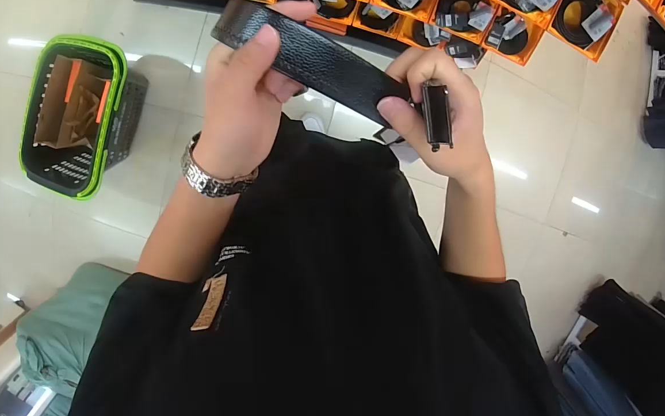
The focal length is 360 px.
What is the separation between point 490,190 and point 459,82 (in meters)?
0.127

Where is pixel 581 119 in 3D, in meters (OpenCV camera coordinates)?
(1.279, -0.416, 1.431)

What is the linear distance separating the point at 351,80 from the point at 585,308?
245.0cm

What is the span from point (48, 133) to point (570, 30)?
141.9cm

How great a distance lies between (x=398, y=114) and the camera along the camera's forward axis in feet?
0.789

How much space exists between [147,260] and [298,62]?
25.9 centimetres

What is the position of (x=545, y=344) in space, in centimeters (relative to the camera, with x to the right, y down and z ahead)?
(146.4, 91.9, 195.6)

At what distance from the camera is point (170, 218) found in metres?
0.307

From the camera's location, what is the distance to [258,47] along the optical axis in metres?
0.191

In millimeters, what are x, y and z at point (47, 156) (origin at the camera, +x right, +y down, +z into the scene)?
(-1049, -183, 998)

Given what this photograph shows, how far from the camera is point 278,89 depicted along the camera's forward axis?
23.1 centimetres

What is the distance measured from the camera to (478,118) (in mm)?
247

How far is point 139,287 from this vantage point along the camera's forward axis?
0.320m

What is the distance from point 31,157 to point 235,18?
121.1 cm

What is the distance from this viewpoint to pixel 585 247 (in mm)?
1696

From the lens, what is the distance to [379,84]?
0.237m

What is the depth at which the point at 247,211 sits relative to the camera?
1.164 feet
